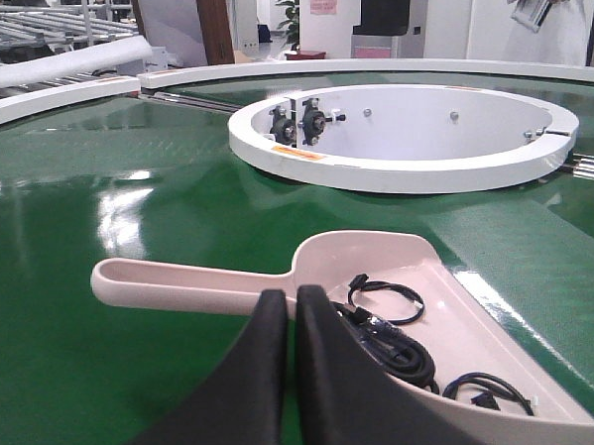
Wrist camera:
pixel column 305, row 121 camera distance = 106 cm
pixel column 445, row 345 vs pixel column 492, row 263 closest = pixel column 445, row 345
depth of pixel column 37, row 179 = 69 cm
pixel column 197, row 47 depth estimate = 192 cm
spatial distance pixel column 305, row 121 to pixel column 470, row 370 = 79 cm
measured depth of pixel column 470, row 370 = 34 cm
estimated depth of pixel column 309, row 377 = 9 cm
